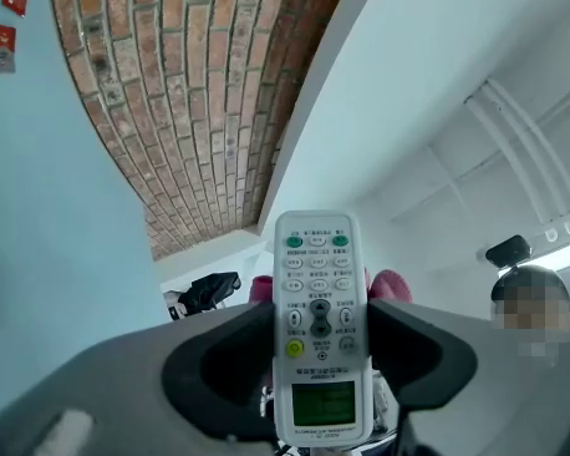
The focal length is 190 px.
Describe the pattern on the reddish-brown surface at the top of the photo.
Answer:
It has rows of bricks separated by paler mortar lines.
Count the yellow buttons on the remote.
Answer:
One.
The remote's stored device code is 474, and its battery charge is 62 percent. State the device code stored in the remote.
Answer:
The remote's stored device code is 474.
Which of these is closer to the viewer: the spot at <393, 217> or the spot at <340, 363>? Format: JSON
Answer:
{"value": "spot at <340, 363>"}
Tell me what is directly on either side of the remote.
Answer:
A black gripper finger is on each side of the remote.
